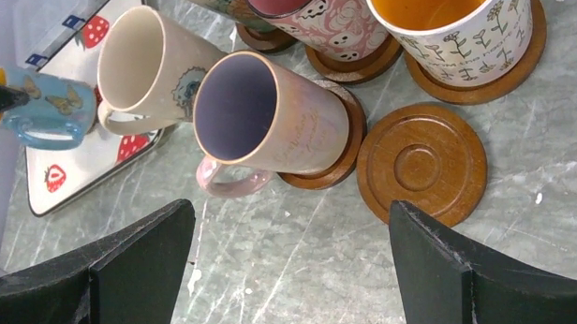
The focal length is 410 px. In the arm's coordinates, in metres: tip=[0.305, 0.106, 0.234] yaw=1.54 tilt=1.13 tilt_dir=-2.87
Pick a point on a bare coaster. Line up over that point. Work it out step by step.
Bare coaster: at (421, 161)
Going straight down, the gripper lands at: (447, 218)
Error right in the picture: about -0.017 m
Error up in the picture: about 0.049 m
Picture right, in the arm's axes = (cos(yaw), sin(yaw)) = (cos(1.54), sin(1.54)) = (0.031, 1.000)
Picture up, in the arm's axes = (-sin(yaw), cos(yaw)) = (-1.000, 0.031)
Move = error right * picture right + error up * picture up = -0.017 * (0.031, 1.000) + 0.049 * (-1.000, 0.031) = (-0.050, -0.015) m
New position = tip + move = (0.305, 0.106) + (-0.050, -0.015) = (0.255, 0.091) m
Distance to move = sqrt((-0.050)^2 + (-0.015)^2) = 0.052 m
Already lined up (within 0.02 m)? 0.052 >= 0.02, so no
